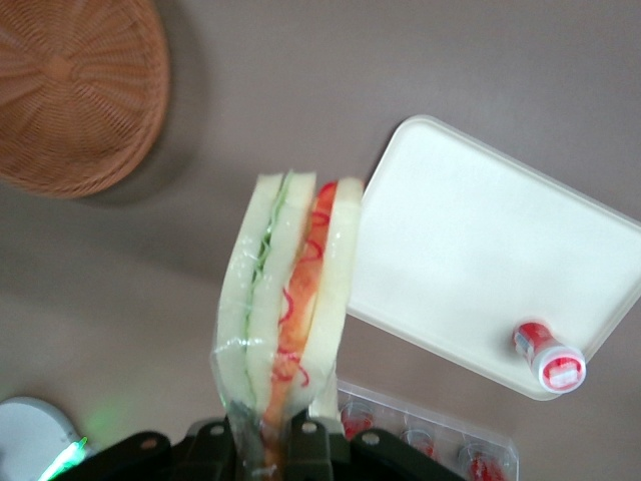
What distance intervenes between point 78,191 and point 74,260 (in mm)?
134

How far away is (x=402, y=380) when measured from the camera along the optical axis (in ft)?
1.84

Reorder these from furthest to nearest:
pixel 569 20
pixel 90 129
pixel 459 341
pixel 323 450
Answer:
1. pixel 459 341
2. pixel 90 129
3. pixel 569 20
4. pixel 323 450

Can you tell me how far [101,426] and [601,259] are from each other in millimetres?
772

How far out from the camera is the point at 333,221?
14.8 cm

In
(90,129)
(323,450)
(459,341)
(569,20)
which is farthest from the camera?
(459,341)

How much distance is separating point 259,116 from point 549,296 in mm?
440

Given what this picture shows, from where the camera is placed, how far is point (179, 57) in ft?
1.52

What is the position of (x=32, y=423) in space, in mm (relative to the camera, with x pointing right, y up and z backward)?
(-455, -278, -606)

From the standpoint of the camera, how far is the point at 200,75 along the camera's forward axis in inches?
18.42

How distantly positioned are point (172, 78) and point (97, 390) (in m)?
0.48

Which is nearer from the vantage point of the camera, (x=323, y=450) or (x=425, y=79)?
(x=323, y=450)

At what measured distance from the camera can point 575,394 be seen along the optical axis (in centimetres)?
54.6

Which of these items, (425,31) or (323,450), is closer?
(323,450)

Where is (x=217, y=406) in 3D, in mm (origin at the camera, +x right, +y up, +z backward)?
(-162, -246, -594)

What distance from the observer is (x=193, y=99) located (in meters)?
0.48

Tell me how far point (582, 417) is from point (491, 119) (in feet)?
1.45

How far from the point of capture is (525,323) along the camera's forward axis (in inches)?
20.53

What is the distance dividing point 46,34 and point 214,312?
39.2 centimetres

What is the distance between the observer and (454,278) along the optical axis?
51.3cm

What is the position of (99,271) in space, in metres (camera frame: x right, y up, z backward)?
(-0.317, -0.036, -0.548)

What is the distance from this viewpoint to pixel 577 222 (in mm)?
482

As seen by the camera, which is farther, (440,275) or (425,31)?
(440,275)
